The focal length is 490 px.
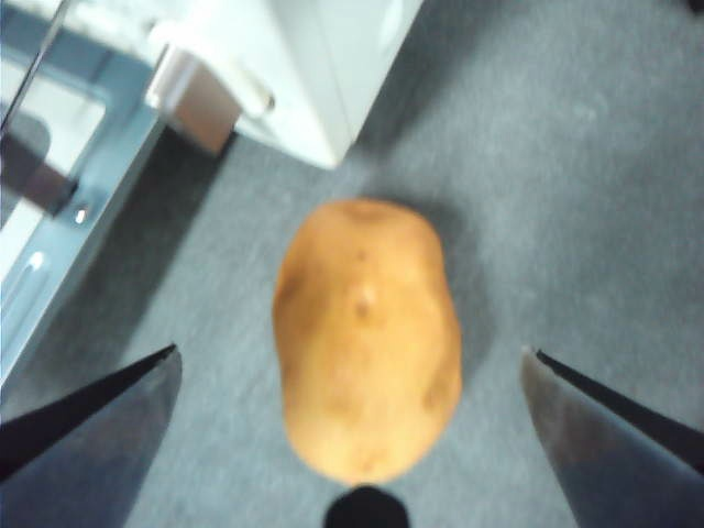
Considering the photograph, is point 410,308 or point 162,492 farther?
point 162,492

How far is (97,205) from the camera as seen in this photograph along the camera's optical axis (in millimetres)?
175

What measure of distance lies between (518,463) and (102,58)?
21.8 cm

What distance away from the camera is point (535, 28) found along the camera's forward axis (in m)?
0.214

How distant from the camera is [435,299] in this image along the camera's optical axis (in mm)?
150

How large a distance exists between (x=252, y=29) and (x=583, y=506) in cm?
12.4

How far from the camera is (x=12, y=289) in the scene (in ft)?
0.563

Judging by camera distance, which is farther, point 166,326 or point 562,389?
point 166,326

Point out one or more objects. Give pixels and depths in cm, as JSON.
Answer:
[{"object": "potato", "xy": [367, 337], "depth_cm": 14.5}]

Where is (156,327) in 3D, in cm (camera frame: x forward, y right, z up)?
(21.0, -8.6, -2.7)

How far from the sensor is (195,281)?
0.694 feet

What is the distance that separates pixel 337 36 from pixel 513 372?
0.137 meters

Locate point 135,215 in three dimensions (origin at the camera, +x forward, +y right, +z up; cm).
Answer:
(21.9, -9.9, 2.1)

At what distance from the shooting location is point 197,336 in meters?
0.208

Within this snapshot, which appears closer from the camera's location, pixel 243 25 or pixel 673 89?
pixel 243 25

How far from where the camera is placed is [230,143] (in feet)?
0.720

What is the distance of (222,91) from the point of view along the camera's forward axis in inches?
5.49

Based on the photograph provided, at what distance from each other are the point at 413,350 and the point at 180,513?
0.412ft
